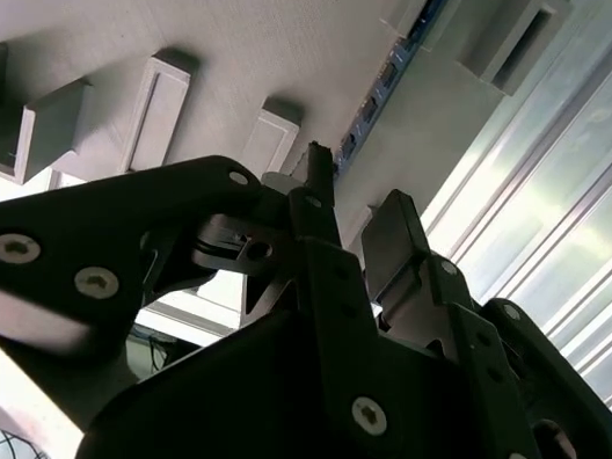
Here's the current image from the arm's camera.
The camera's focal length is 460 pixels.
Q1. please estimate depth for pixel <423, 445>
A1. 7.1 centimetres.

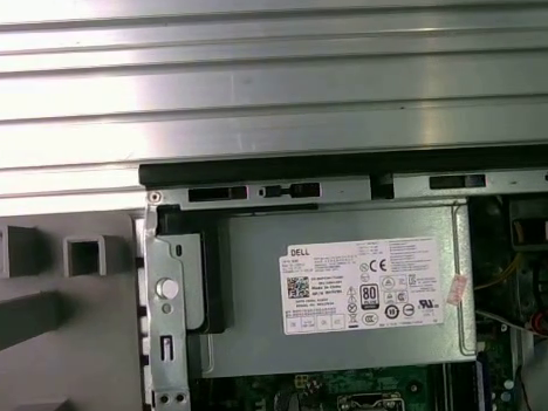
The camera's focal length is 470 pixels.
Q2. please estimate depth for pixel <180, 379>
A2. 20.3 centimetres.

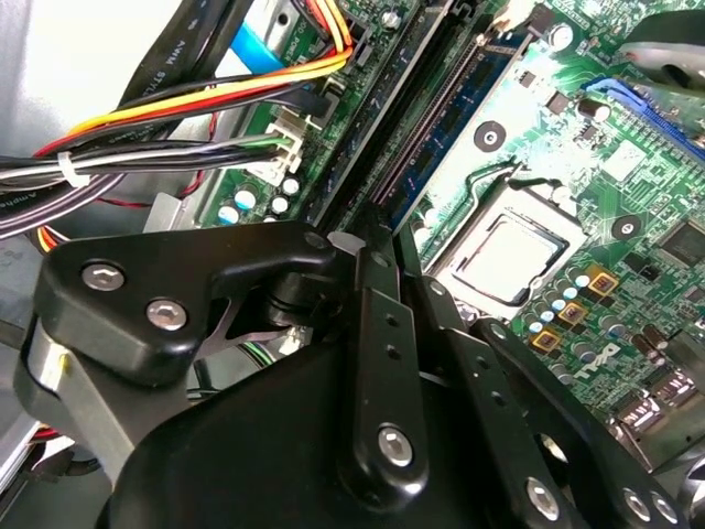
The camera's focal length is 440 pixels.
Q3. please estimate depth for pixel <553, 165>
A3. 16.9 centimetres.

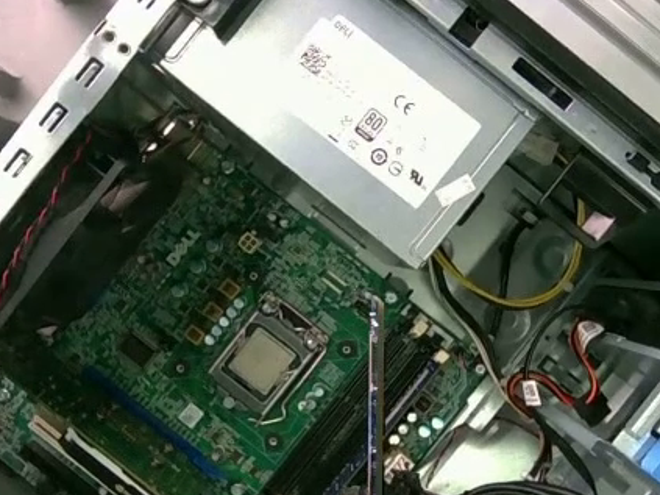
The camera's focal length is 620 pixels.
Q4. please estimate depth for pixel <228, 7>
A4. 24.3 centimetres.

